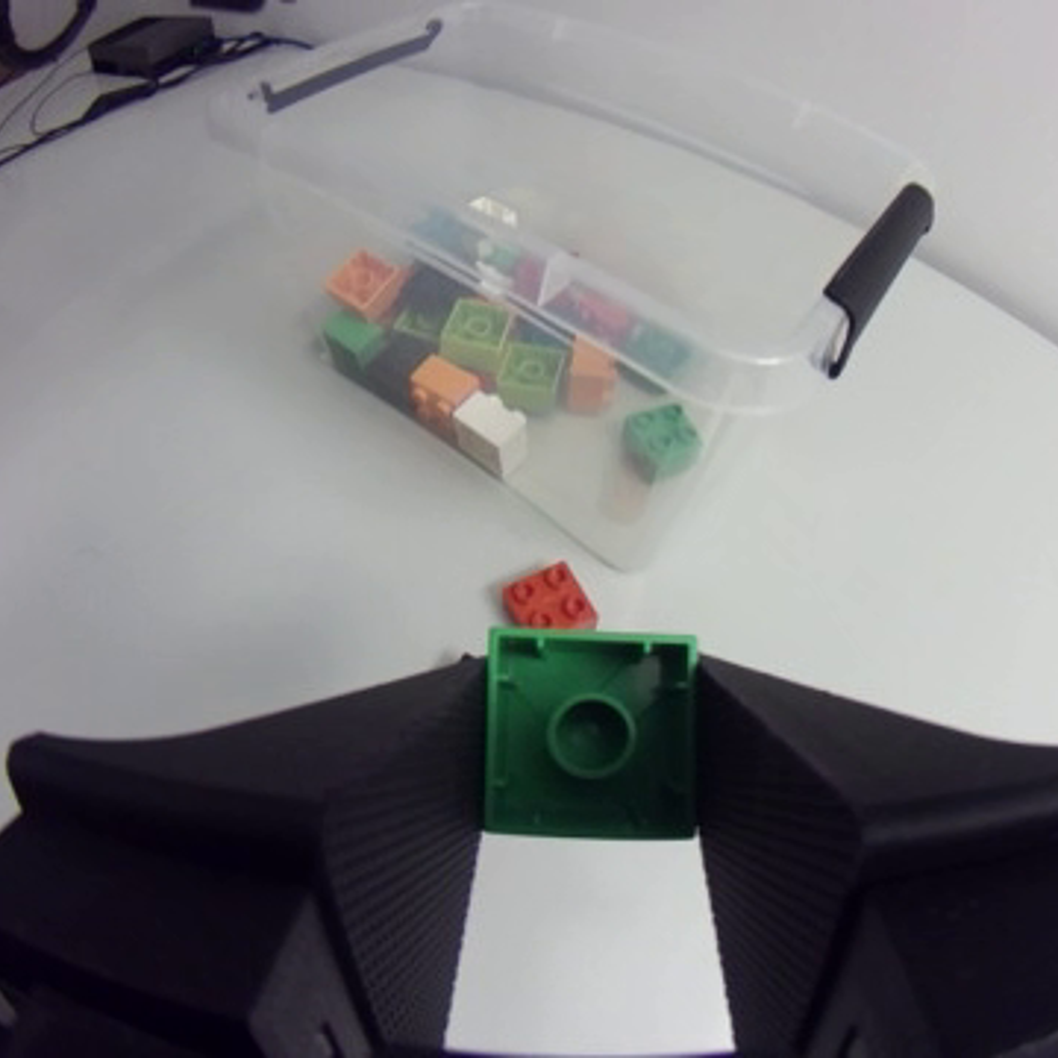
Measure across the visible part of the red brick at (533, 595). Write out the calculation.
Actual size ≈ 3.9 cm
Edge pixels: (498, 595), (586, 595)
Size in the image = 586 − 498 = 88 px
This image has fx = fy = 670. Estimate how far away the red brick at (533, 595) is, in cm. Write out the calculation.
Depth = focal length × actual size ÷ size in the image = 670 × 3.9 ÷ 88 = 29.7 cm
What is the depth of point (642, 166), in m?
0.326
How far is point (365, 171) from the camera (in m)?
0.190
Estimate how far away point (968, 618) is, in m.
0.325
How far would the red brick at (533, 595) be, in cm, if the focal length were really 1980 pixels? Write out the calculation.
Depth = focal length × actual size ÷ size in the image = 1980 × 3.9 ÷ 88 = 87.8 cm
